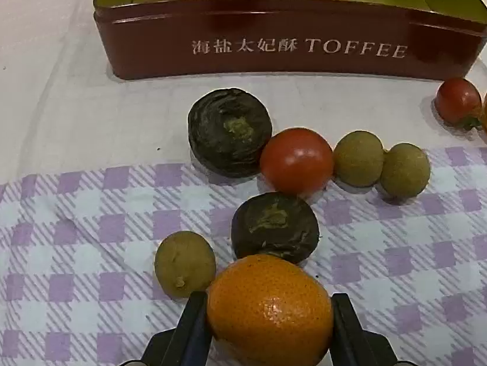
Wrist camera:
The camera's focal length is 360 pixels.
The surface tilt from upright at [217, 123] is 69°.
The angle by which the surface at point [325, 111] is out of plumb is 90°.
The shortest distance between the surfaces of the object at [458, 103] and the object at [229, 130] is 10.0 centimetres.
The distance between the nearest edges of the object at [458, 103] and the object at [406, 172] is 4.7 centimetres.
